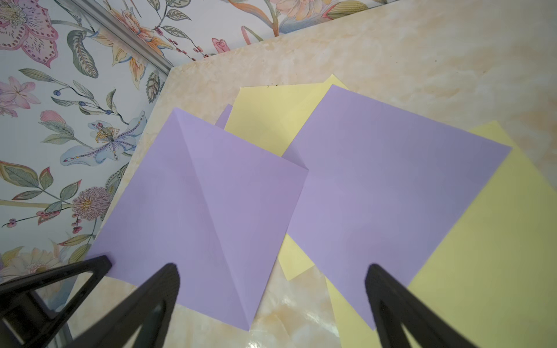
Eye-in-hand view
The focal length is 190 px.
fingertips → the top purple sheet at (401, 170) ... 188 millimeters
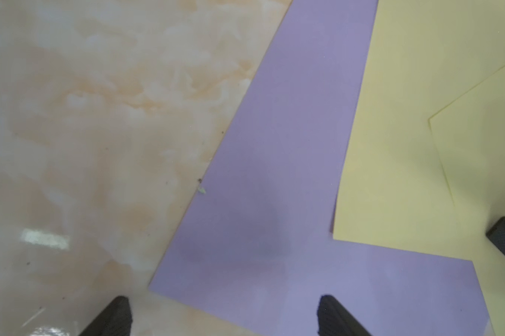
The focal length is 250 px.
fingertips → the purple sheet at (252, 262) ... 22 millimeters
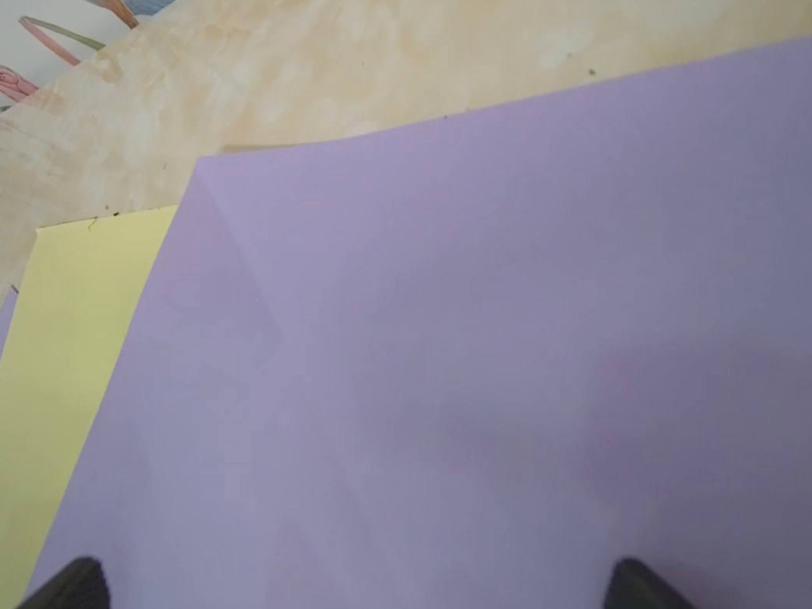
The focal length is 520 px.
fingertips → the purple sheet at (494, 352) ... 56 millimeters
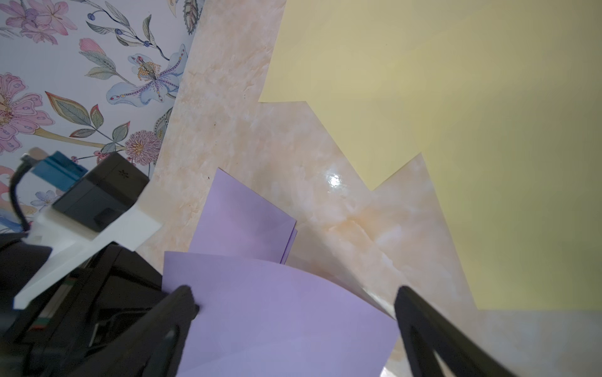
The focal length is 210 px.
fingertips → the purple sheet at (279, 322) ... 115 millimeters
